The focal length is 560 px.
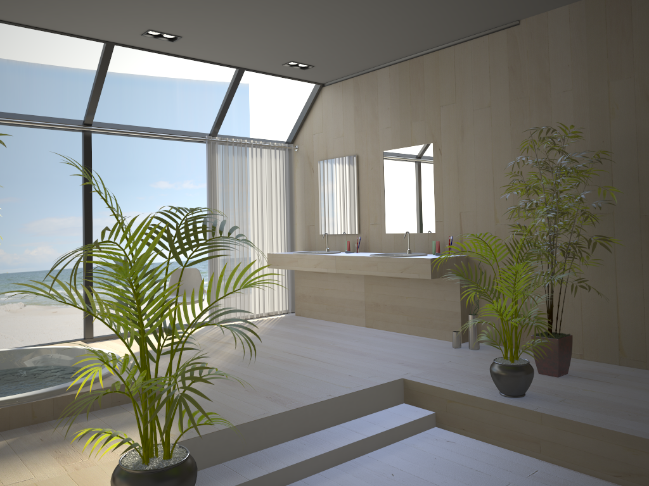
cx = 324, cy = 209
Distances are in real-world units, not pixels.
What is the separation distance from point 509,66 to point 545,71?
340 mm

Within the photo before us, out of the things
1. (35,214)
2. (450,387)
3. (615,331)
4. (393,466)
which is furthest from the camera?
(35,214)

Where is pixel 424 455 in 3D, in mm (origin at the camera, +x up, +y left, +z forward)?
(-1409, -575, 3210)

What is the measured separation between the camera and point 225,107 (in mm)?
6157

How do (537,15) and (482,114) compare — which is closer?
(537,15)

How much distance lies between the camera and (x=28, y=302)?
14284 mm

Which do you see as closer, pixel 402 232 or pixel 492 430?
pixel 492 430

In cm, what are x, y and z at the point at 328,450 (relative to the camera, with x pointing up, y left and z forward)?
(-132, -2, 308)

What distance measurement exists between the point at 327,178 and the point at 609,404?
396 centimetres

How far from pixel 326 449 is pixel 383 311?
2.68 m

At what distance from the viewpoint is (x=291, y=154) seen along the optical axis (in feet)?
22.8

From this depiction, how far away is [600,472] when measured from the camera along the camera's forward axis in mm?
2862

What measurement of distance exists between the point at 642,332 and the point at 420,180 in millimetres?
2331

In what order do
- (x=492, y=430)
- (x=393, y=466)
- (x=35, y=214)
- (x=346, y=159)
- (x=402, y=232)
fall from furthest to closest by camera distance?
(x=35, y=214), (x=346, y=159), (x=402, y=232), (x=492, y=430), (x=393, y=466)

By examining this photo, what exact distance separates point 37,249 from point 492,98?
13189 mm

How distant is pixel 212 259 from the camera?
6.17m

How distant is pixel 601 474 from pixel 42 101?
15.3m

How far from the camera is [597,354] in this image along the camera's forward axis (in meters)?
4.21

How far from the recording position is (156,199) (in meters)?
16.0

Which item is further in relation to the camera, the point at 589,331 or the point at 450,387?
the point at 589,331

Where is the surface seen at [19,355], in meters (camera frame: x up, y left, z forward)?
(-1.15, 2.38, 4.38)

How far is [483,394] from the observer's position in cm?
346

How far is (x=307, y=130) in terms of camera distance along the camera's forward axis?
22.5 ft
